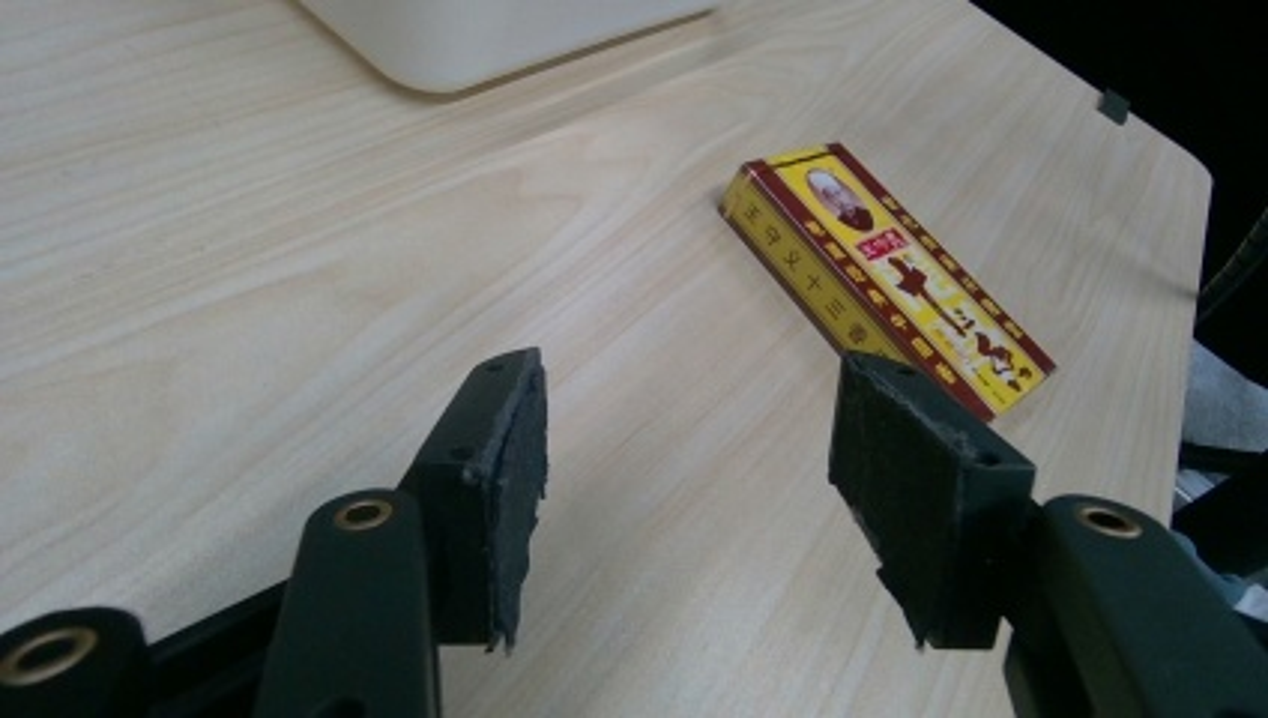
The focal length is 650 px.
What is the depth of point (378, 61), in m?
0.221
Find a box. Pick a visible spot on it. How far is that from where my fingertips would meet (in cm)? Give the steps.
Where the fingertips would meet: pixel (689, 402), depth ≈ 11.4 cm
Box: pixel (883, 288), depth ≈ 21.8 cm
Forward = object depth - fingertip depth = 21.8 - 11.4 = 10.4 cm
Right of the fingertips ≈ 7.4 cm
Down from the fingertips ≈ -3.1 cm
Straight-line distance = sqrt(forward^2 + right^2 + down^2) = sqrt(10.4^2 + 7.4^2 + (-3.1)^2) = 13.1 cm
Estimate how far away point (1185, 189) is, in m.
0.424
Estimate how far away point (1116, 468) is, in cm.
24.4
